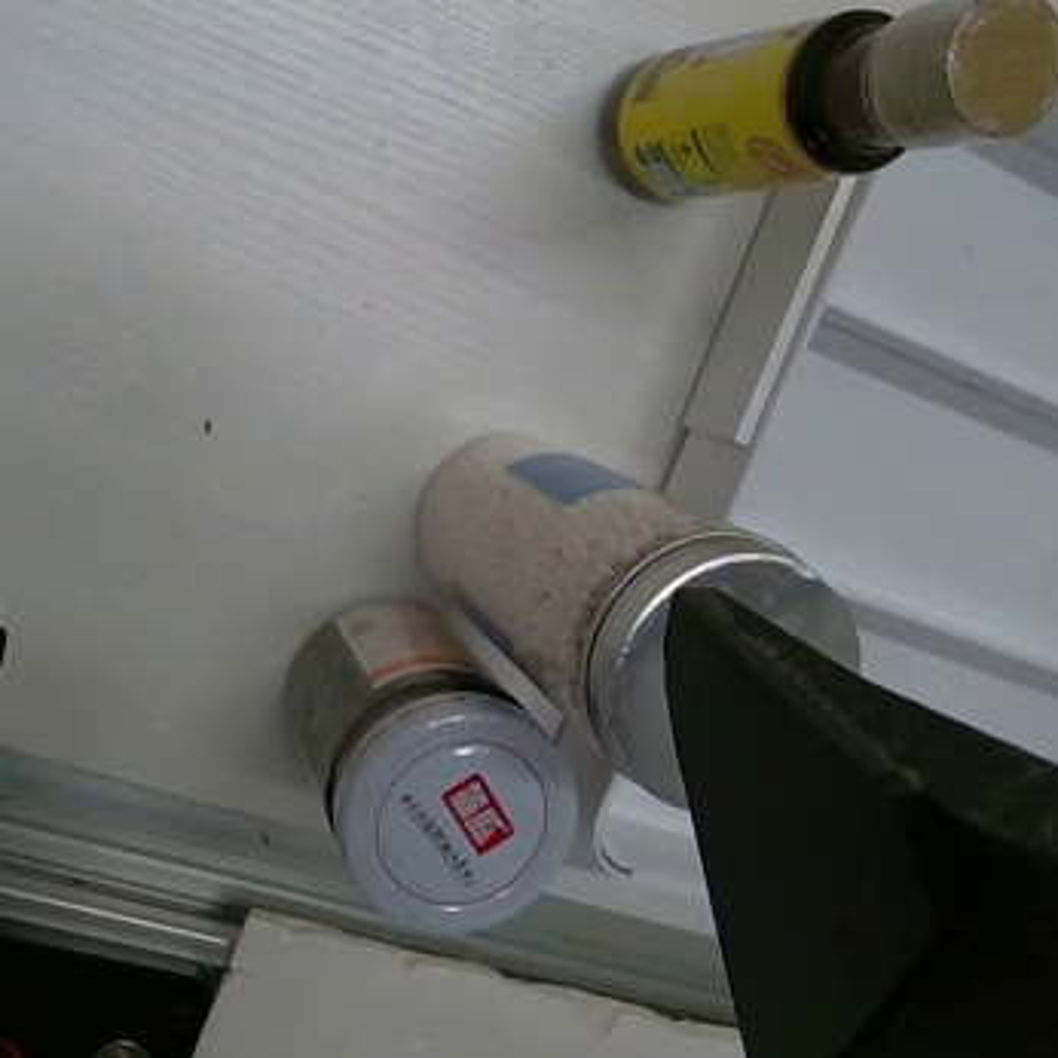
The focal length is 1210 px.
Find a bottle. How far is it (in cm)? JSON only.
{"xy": [808, 99], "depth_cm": 26.5}
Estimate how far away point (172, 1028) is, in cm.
39.0
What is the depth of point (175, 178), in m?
0.345
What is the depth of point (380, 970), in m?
0.402
